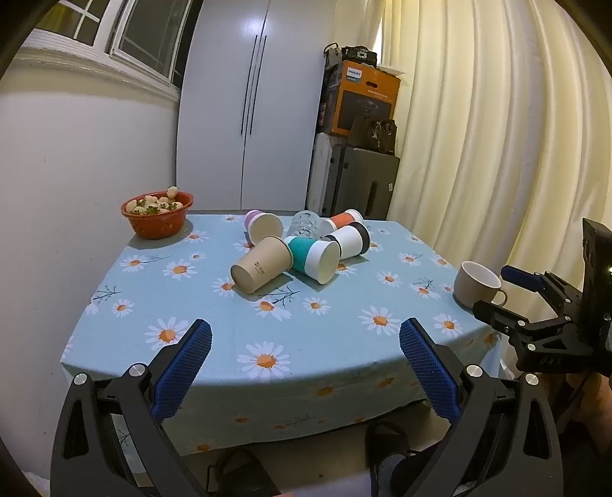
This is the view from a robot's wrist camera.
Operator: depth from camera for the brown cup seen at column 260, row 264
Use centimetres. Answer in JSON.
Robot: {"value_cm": 34.8}
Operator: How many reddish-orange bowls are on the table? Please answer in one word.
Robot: One
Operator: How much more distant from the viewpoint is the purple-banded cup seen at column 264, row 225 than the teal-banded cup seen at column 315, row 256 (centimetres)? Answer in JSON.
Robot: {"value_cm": 9.5}
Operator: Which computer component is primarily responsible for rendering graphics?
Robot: The graphics processing unit (GPU).
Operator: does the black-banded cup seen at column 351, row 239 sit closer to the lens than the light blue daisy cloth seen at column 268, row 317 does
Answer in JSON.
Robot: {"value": false}
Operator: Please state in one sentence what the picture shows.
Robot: The picture shows a gripper's view of a cloth-covered table with several cups, a bowl and a mug in a domestic room.
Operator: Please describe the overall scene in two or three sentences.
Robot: A table covered with a light blue, daisy-patterned cloth holds a group of cups lying on their sides, a reddish-orange bowl of pale round items and an upright mug. Behind it stand a tall pale cabinet, a dark suitcase and an orange and black box, with cream curtains to the right. Black gripper jaws with blue pads are visible in the foreground, and a similar device appears at the right edge.
